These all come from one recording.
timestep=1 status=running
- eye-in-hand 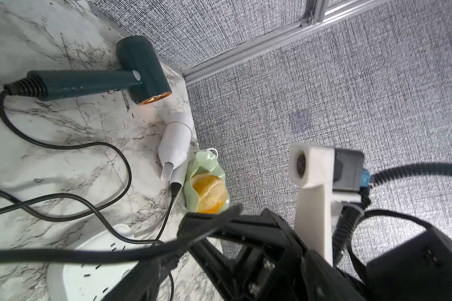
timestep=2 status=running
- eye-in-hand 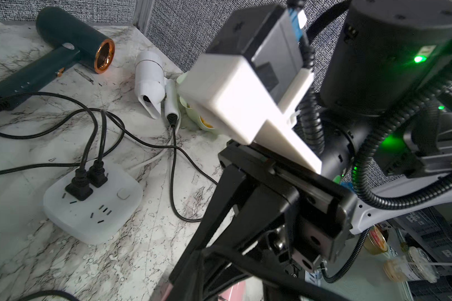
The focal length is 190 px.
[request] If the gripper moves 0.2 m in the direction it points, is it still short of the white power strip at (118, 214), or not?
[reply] Nope
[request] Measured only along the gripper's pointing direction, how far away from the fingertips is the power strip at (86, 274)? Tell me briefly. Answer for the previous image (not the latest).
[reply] I'd say 0.07 m.
